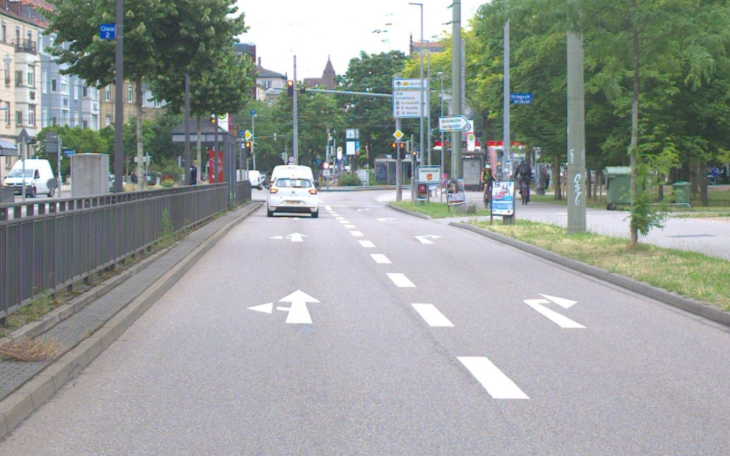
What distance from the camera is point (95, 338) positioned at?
14.6 m

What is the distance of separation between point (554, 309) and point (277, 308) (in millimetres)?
3097

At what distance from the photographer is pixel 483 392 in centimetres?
1267

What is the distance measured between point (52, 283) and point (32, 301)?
1231 mm

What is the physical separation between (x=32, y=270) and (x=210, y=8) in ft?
62.6

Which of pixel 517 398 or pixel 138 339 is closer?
pixel 517 398

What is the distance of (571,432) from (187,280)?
13.0 m

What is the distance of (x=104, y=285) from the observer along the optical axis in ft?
63.3

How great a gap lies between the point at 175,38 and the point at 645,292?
1340 cm

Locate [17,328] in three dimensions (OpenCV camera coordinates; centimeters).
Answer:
(-260, 75, 1380)

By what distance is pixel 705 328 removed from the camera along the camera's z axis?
1818 cm

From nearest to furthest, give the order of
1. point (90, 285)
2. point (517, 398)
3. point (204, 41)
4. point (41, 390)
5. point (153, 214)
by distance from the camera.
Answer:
point (41, 390)
point (517, 398)
point (90, 285)
point (153, 214)
point (204, 41)

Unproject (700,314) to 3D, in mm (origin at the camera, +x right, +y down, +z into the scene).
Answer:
(3602, 928, 19667)

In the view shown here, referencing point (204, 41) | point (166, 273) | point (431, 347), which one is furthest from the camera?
point (204, 41)

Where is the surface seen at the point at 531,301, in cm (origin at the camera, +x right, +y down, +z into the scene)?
(192, 85, 2116)

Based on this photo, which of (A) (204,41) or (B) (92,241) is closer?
(B) (92,241)

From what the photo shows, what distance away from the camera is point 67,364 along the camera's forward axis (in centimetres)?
1263

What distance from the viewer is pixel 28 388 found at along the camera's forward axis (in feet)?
36.6

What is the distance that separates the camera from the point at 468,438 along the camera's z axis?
10403 mm

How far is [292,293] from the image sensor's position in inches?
853

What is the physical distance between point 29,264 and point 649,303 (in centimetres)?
889

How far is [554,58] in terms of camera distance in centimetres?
6752

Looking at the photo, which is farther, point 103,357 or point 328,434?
point 103,357
